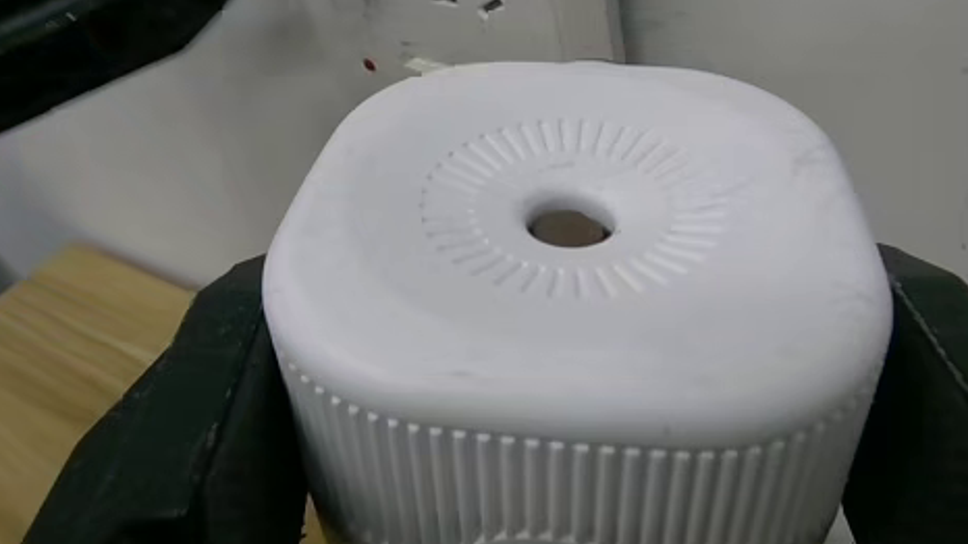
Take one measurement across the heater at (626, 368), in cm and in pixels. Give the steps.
True size ~ 4.9 cm
Edge pixels: (281, 368), (881, 368)
Size in pixels = 881 - 281 = 600 px
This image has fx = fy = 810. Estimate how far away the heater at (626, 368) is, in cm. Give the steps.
Depth = focal length * true size / size in pixels = 810 * 4.9 / 600 = 6.6 cm
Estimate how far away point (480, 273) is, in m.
0.072
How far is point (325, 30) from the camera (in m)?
0.219
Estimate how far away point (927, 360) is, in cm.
6.9
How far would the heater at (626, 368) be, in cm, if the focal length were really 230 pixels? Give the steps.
Depth = focal length * true size / size in pixels = 230 * 4.9 / 600 = 1.9 cm
